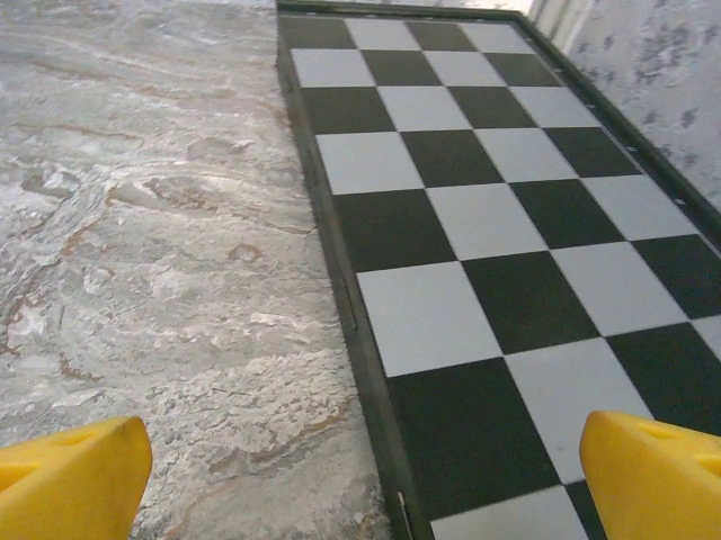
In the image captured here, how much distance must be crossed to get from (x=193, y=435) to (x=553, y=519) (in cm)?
11.6

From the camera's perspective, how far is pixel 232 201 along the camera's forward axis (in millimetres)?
223

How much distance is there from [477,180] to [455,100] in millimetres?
64

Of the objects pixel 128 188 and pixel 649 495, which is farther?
pixel 128 188

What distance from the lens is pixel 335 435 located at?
0.160 metres

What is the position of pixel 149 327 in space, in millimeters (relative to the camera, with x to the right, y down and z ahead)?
(-85, 23, 175)

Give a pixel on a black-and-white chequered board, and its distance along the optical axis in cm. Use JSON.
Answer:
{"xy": [496, 225], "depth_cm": 17.9}

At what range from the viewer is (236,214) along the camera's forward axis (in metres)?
0.219

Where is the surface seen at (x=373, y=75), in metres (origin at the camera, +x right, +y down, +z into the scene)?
(0.006, -0.106, 0.238)

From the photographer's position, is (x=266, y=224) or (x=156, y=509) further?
(x=266, y=224)

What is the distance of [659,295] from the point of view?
6.62 inches

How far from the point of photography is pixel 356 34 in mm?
266

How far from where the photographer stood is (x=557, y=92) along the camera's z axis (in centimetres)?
25.6

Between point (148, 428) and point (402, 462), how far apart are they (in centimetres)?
9.1

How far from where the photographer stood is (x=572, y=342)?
0.490 feet

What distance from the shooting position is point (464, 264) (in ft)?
0.538

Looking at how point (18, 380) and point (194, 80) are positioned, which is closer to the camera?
point (18, 380)

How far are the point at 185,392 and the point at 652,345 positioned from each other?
169 millimetres
